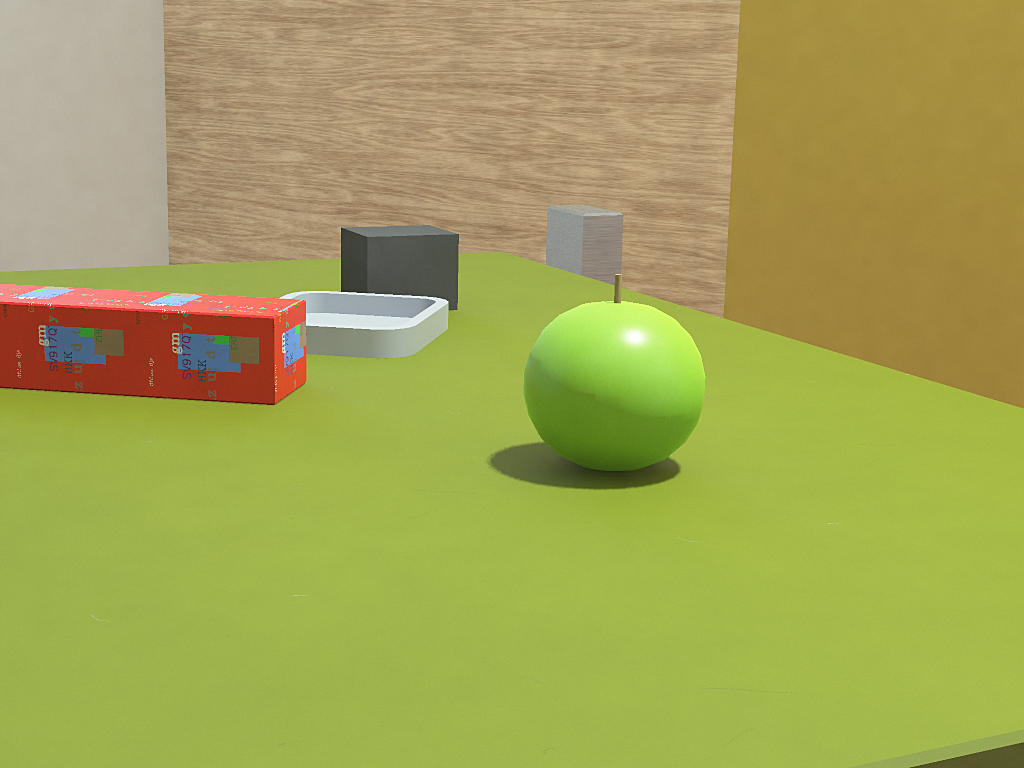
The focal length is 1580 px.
Query: Does the camera see the point at (948, 266) at a greater distance than the tray at (370, 316)?
A) Yes B) No
Result: A
Query: Please give distance of the block at (401, 261) from the tray at (370, 316).
A) 2 centimeters B) 4 centimeters C) 8 centimeters
Result: B
Query: What distance separates the block at (401, 261) from the camera?
A) 87 centimeters B) 43 centimeters
Result: A
Query: Camera-to-point at (28, 506) range?
A) 51 centimeters B) 110 centimeters
Result: A
Query: When you look at this picture and think about how far things are from the camera, which would you say is nearer, the point at (373, 597) or the point at (962, 259)?
A) the point at (962, 259) B) the point at (373, 597)
Result: B
Query: How much farther than the point at (674, 354) is the point at (538, 141) from the camera?
A) 569 centimeters B) 1141 centimeters C) 284 centimeters
Result: C
